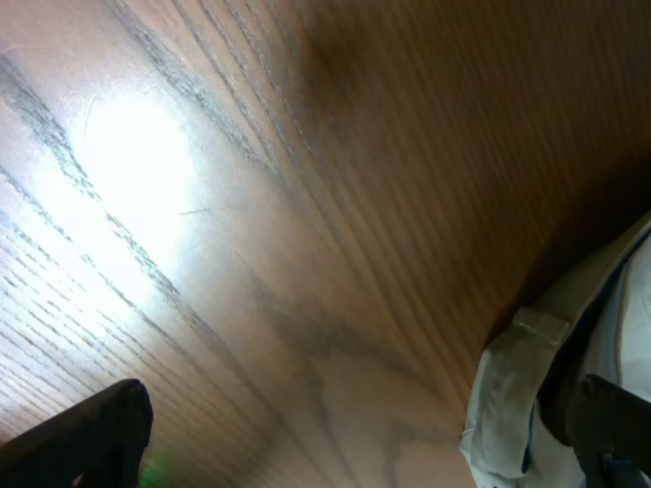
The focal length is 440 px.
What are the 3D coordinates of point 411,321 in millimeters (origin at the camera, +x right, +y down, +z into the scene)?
(43, 39, 217)

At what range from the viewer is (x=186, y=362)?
21.5 centimetres

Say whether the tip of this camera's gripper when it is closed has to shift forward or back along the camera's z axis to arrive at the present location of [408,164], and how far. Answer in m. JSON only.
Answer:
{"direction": "forward", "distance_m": 0.084}

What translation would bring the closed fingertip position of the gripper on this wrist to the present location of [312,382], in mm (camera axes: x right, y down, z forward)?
(-13, 38, 134)

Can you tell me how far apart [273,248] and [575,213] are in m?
0.140

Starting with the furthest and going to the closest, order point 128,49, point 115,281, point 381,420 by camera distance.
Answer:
point 381,420 → point 115,281 → point 128,49

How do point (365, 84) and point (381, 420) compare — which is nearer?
point (365, 84)

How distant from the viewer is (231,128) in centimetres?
16.7

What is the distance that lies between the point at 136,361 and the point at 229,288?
0.195ft

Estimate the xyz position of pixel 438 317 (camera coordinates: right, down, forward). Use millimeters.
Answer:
(57, 37, 217)

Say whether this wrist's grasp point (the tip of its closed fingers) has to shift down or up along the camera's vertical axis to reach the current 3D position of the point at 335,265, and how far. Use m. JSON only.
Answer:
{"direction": "up", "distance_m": 0.025}

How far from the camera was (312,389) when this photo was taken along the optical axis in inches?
9.11

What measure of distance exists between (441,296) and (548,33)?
0.121 metres

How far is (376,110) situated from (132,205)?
0.333 feet

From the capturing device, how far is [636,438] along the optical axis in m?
0.069

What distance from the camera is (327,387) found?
0.759ft

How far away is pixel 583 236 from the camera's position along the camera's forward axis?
0.666 ft

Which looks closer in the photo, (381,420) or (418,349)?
(418,349)

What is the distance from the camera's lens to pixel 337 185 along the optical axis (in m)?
0.180

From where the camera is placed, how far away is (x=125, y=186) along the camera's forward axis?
17.3cm

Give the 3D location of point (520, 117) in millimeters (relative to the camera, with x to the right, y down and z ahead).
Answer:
(79, -52, 174)

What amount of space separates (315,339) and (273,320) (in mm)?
23

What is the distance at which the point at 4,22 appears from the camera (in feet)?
0.479

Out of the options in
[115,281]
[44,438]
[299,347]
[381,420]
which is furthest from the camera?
[381,420]

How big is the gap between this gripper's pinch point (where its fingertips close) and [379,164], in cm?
10.7

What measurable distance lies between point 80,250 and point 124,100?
6.4 cm
